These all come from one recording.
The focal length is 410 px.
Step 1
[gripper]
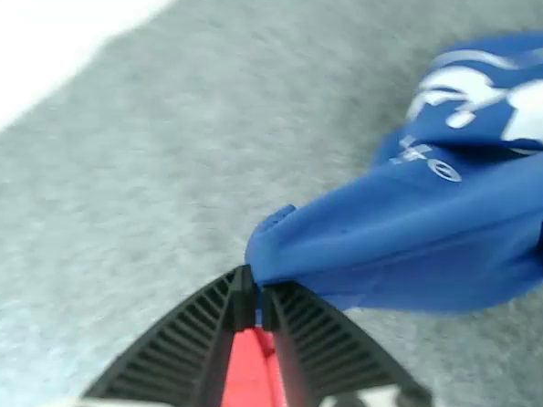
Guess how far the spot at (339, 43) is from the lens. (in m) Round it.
0.32
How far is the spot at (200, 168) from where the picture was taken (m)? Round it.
0.35
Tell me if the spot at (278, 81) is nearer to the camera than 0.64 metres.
yep
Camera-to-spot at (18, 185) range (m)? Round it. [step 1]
0.41
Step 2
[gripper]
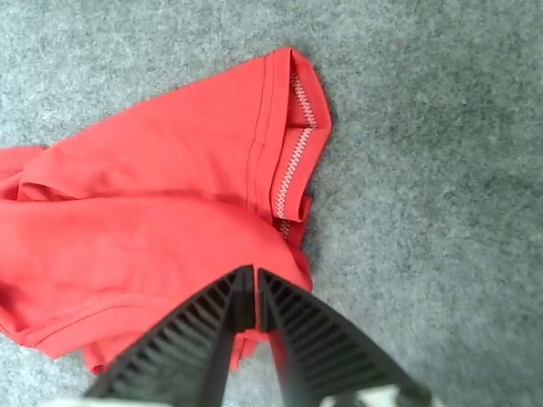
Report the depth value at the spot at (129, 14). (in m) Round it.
0.27
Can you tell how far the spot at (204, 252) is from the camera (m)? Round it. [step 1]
0.34
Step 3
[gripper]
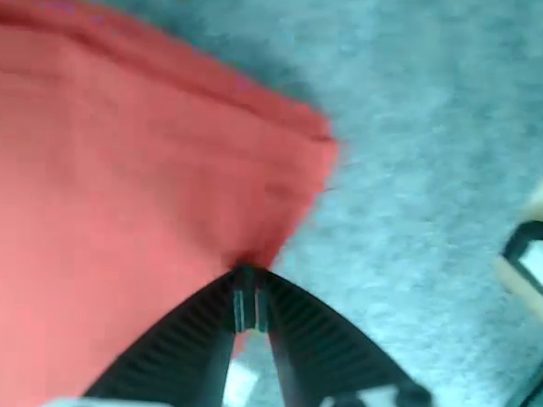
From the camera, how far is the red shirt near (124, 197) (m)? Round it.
0.13
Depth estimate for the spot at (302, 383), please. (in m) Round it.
0.08
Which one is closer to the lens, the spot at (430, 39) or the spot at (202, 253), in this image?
spot at (430, 39)
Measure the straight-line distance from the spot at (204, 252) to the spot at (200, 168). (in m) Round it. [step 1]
0.07
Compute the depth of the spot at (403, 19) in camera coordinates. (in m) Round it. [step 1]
0.31
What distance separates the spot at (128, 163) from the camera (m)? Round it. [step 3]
0.12
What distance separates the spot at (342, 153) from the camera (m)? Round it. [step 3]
0.13
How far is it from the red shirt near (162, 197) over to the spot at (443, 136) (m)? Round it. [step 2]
0.17
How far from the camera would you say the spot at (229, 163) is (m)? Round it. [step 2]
0.25
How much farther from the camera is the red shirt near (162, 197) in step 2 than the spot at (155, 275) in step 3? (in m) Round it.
0.09
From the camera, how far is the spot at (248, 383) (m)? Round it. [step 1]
0.30
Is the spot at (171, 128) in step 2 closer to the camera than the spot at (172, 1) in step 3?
nope
